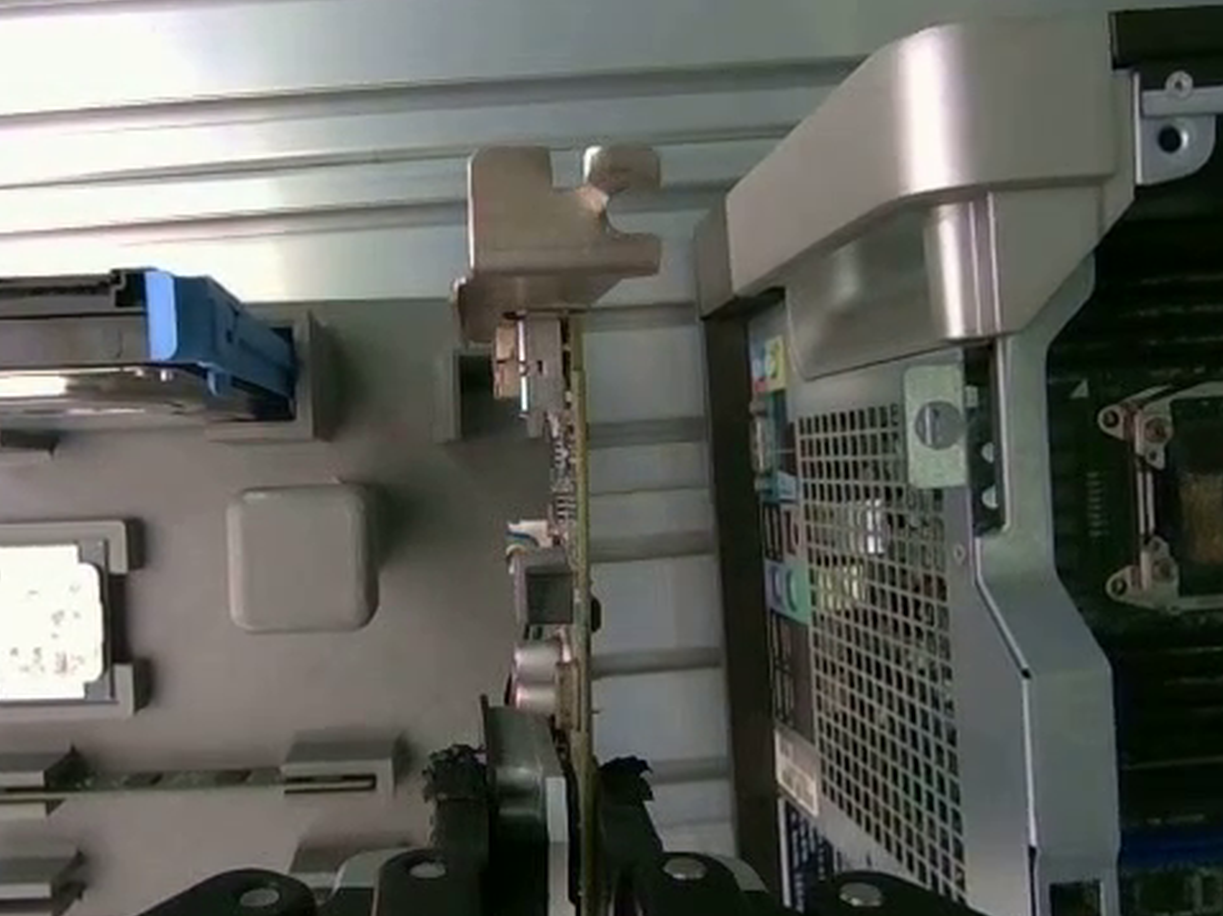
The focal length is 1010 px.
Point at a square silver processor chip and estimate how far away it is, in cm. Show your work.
Position in the image: (37, 625)
Edge pixels: (32, 545), (38, 701)
Size in the image = √((38 − 32)² + (701 − 545)²) = 156 px
True size ≈ 5.1 cm
Depth = focal length × true size / size in the image = 1010 × 5.1 / 156 = 33.0 cm
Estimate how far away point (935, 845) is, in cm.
22.2
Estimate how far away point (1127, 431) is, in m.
0.331
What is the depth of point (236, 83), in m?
0.339
